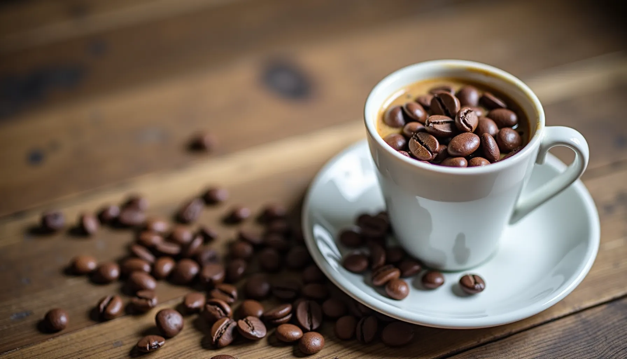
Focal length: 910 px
The cup handle sits 37 cm from the camera.
The camera sees the cup rim at a depth of 38 cm.
How much farther pixel (9, 235) is than the white coffee cup @ (465, 194) from the camera: 9 cm.
Between the white saucer and pixel (35, 164), the one that comes first in depth is the white saucer.
